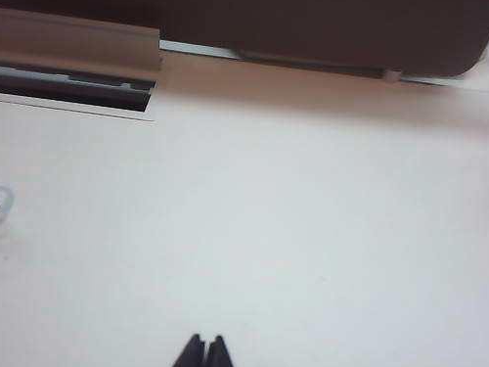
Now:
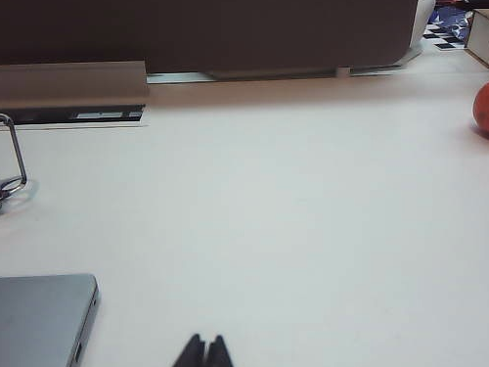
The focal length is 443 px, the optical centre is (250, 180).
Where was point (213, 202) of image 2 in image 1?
[217, 262]
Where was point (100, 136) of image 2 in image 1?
[95, 128]
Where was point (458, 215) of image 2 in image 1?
out of view
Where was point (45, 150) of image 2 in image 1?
[28, 139]
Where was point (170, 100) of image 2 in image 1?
[184, 82]
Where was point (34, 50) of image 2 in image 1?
out of view
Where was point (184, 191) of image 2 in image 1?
[184, 238]
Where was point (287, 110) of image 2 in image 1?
[319, 123]
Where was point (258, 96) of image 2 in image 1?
[288, 94]
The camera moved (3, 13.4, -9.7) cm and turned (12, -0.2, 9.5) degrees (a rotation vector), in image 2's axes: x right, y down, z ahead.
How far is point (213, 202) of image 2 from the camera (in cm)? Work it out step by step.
Same point in image 1: (217, 262)
Lens distortion: small
Corrected for the turn = (217, 262) rotated by (-12, 0.2, -9.5) degrees = (239, 368)
Parallax in y = 368 − 202 = 166 px
Pixels from centre = 368 − 180 = 188 px
Depth = (focal length × move down − pixels from centre × move ahead) ÷ parallax = (443 × 13.4 − 188 × (-9.7)) ÷ 166 = (5936.2 − (-1823.6)) ÷ 166 = 7759.8 ÷ 166 = 46.7 cm
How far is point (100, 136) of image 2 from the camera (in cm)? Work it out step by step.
Same point in image 1: (95, 128)
Lens distortion: small
Corrected for the turn = (95, 128) rotated by (-12, 0.2, -9.5) degrees = (97, 247)
Parallax in y = 247 − 136 = 111 px
Pixels from centre = 247 − 180 = 67 px
Depth = (focal length × move down − pixels from centre × move ahead) ÷ parallax = (443 × 13.4 − 67 × (-9.7)) ÷ 111 = (5936.2 − (-649.9)) ÷ 111 = 6586.1 ÷ 111 = 59.3 cm
